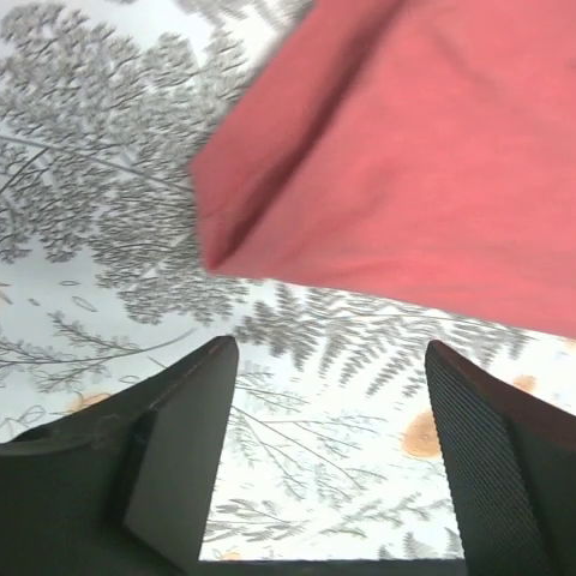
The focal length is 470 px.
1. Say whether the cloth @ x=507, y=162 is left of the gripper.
No.
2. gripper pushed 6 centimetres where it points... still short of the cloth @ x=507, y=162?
Yes.
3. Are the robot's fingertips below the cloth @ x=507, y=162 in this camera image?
Yes.
